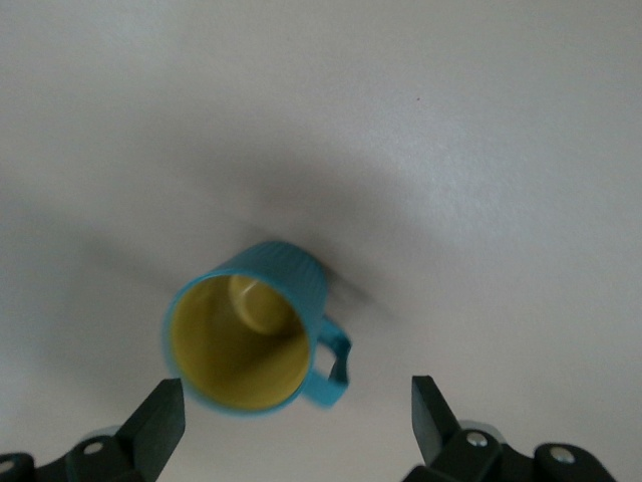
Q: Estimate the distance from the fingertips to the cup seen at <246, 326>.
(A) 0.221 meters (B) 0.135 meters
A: B
